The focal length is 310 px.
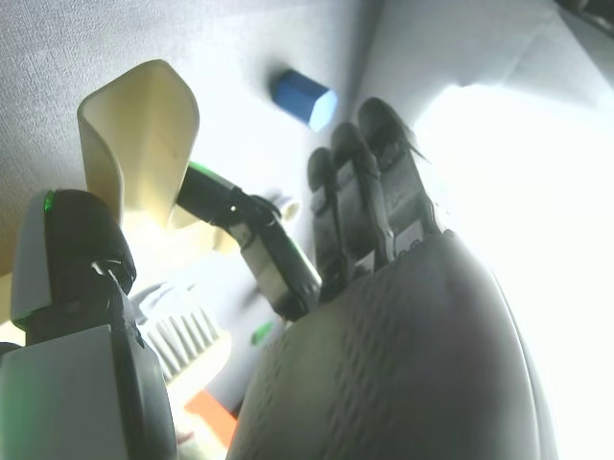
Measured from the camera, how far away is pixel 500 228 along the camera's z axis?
35.3 centimetres

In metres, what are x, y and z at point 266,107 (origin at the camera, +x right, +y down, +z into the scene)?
(-0.046, -0.102, 0.236)

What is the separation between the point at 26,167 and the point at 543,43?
0.309m

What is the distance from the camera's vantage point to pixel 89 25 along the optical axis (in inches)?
4.66

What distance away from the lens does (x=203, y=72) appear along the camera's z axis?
17.5cm

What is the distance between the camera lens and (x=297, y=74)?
23.2cm

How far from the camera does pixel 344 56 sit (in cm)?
28.0

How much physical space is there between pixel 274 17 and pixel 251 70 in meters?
0.033

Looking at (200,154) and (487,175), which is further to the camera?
(487,175)

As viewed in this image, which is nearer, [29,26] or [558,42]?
[29,26]

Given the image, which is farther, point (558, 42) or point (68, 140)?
point (558, 42)

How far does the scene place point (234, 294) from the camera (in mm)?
388

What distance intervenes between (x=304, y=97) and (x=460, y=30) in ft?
0.450

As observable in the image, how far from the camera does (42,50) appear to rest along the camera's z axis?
0.363 feet

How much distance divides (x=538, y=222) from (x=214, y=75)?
31.9 centimetres

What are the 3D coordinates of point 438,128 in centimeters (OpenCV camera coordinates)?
(10.7, -11.3, 30.6)

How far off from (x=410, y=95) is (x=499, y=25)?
90mm

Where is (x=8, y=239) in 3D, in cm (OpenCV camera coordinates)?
(-14.4, -0.3, 13.9)

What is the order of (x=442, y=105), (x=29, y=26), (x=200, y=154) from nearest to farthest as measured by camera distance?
(x=29, y=26)
(x=200, y=154)
(x=442, y=105)

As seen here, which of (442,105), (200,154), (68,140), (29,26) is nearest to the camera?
(29,26)

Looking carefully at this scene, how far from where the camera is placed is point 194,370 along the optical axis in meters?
0.298

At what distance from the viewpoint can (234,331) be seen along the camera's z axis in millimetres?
471
